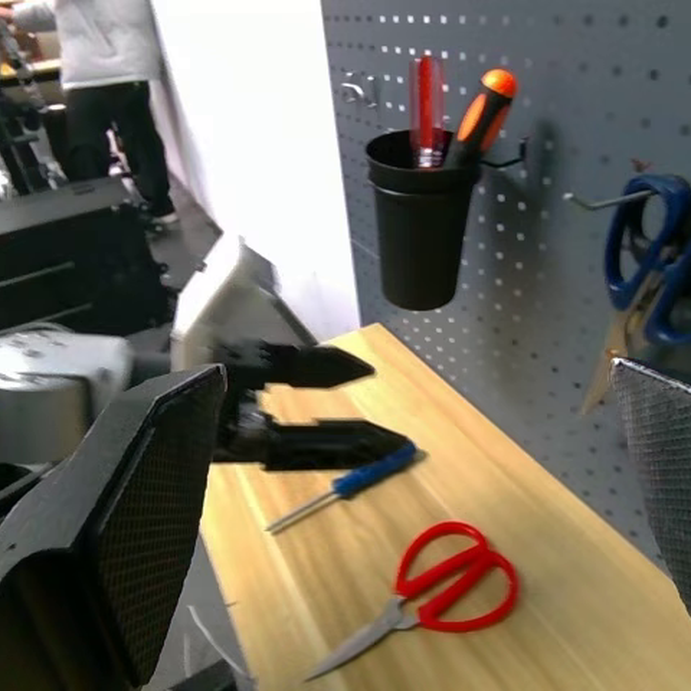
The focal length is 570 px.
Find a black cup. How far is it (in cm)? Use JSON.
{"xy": [421, 202], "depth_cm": 38.8}
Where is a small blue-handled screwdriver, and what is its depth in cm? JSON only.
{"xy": [347, 485], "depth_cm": 52.1}
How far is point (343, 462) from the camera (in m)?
0.338
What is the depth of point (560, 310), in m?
0.436
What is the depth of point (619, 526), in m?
0.474
